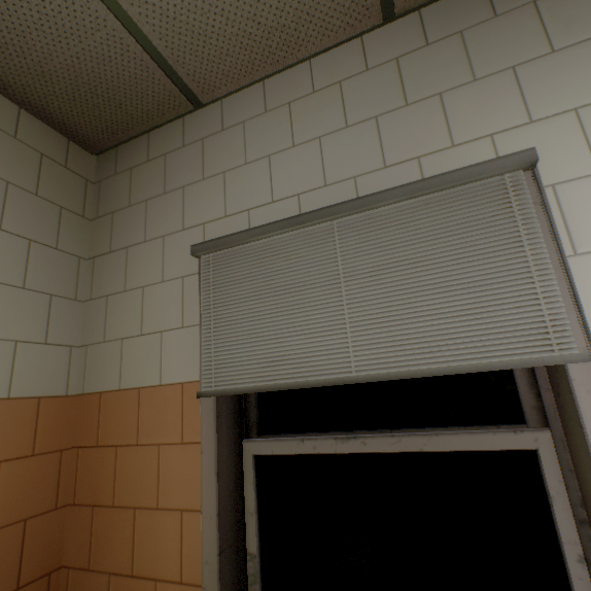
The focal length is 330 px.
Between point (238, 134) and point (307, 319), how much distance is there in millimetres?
1063

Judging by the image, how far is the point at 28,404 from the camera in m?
1.48

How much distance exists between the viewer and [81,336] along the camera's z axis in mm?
1771

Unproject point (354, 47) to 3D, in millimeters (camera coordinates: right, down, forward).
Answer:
(270, -1126, 1528)

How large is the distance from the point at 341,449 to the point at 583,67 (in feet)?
5.20

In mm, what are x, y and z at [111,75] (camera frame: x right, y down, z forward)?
(-873, -1041, 1592)

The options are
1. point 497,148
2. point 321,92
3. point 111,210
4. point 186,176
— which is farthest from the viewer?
point 111,210

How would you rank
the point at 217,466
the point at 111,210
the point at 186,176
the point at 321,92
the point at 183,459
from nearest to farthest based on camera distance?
the point at 217,466
the point at 183,459
the point at 321,92
the point at 186,176
the point at 111,210

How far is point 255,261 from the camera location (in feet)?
4.49

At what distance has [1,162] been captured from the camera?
1578 mm

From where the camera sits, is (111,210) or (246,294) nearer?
(246,294)

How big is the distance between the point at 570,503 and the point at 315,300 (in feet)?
3.23

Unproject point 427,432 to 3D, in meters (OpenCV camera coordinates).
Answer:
(0.47, 0.49, 1.15)

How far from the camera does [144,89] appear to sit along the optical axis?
1.67m

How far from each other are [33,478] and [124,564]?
1.81 feet

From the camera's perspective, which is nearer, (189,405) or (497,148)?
(497,148)

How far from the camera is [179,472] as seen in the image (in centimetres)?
136

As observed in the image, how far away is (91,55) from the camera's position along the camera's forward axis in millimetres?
1494

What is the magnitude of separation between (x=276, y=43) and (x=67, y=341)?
1.76 metres

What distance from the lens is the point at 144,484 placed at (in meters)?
1.41

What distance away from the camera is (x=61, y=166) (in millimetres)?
1857

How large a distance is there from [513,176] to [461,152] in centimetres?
23

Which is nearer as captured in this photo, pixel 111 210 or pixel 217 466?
pixel 217 466
